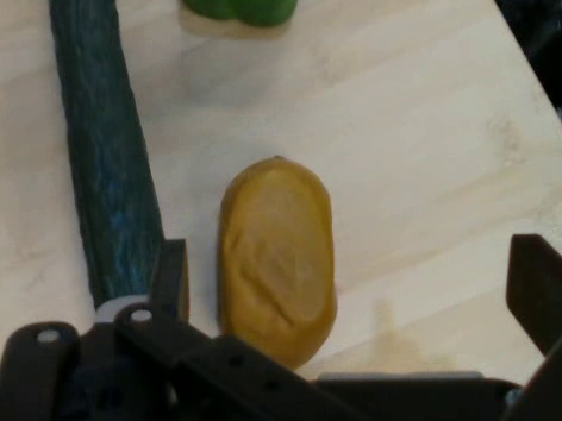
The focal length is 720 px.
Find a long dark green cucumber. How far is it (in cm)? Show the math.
Pixel: (116, 198)
Edge pixels: (60, 80), (126, 69)
Size in the image = √((126 - 60)² + (80 - 69)²) = 67 px
Physical size ≈ 3.2 cm
Distance = focal length × physical size / size in the image = 720 × 3.2 / 67 = 34.4 cm
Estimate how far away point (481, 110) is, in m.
0.367
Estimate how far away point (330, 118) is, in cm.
37.3
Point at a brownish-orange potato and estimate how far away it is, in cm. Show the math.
Pixel: (276, 296)
Edge pixels: (219, 262), (332, 262)
Size in the image = 332 - 219 = 113 px
Physical size ≈ 4.8 cm
Distance = focal length × physical size / size in the image = 720 × 4.8 / 113 = 30.6 cm
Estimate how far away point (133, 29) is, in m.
0.396
